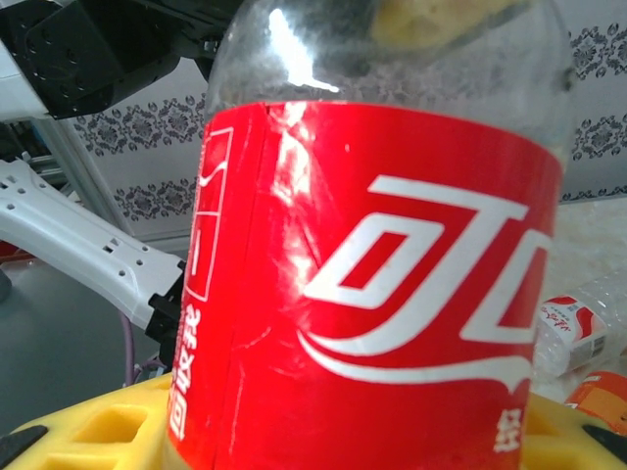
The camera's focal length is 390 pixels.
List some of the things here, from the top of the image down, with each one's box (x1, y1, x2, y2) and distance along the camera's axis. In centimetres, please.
clear plastic bottle: [207, 0, 574, 165], 5.3 cm
clear plastic bottle: [534, 270, 627, 377], 36.1 cm
orange label bottle: [565, 371, 627, 436], 31.1 cm

